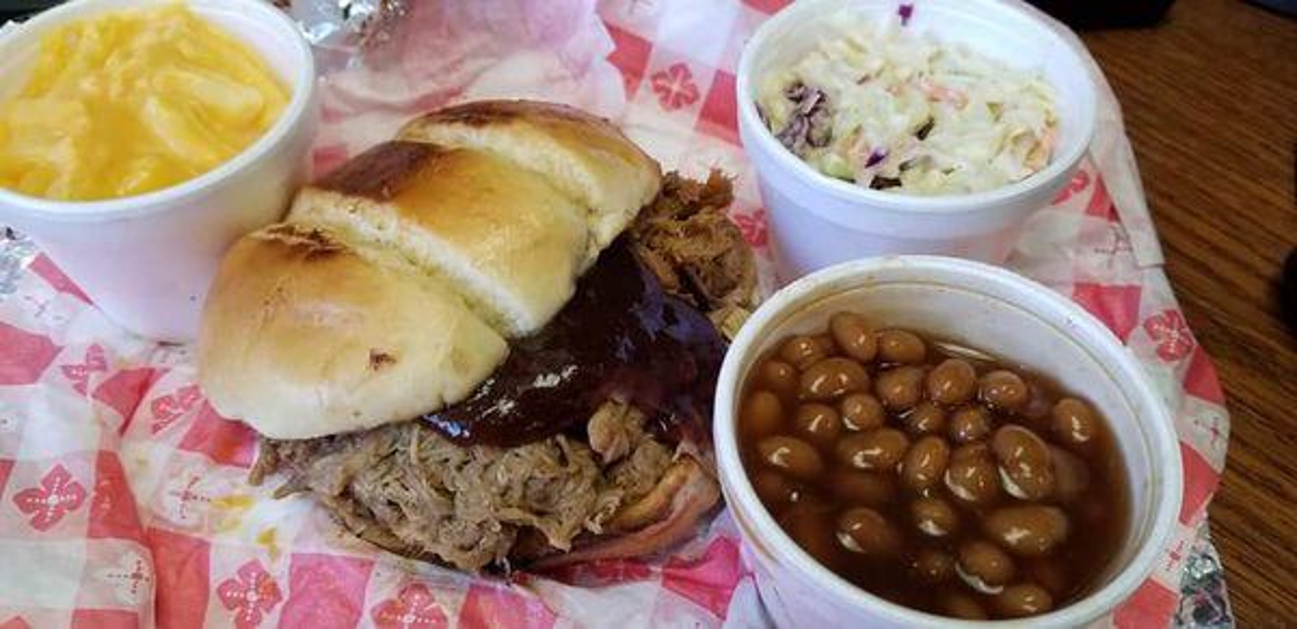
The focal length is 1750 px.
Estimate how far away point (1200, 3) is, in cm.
54.4
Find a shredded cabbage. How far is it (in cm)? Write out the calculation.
Location: (908, 111)
Endpoints: (761, 87), (1055, 132)
Size in the image = sqrt((1055 - 761)^2 + (132 - 87)^2) = 297 px
Physical size: about 7.3 cm
Depth = focal length * physical size / size in the image = 1750 * 7.3 / 297 = 43.0 cm
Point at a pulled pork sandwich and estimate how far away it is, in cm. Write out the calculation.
Location: (489, 340)
Endpoints: (199, 353), (740, 318)
Size in the image = sqrt((740 - 199)^2 + (353 - 318)^2) = 542 px
Physical size: about 11.6 cm
Depth = focal length * physical size / size in the image = 1750 * 11.6 / 542 = 37.5 cm
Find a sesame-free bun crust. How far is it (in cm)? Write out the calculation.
Location: (416, 266)
Endpoints: (208, 396), (627, 141)
Size in the image = sqrt((627 - 208)^2 + (396 - 141)^2) = 490 px
Physical size: about 10.6 cm
Depth = focal length * physical size / size in the image = 1750 * 10.6 / 490 = 37.9 cm
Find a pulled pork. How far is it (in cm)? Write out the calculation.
Location: (550, 472)
Endpoints: (381, 545), (753, 299)
Size in the image = sqrt((753 - 381)^2 + (545 - 299)^2) = 446 px
Physical size: about 9.5 cm
Depth = focal length * physical size / size in the image = 1750 * 9.5 / 446 = 37.3 cm
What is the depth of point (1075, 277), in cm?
45.5
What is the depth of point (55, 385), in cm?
40.9
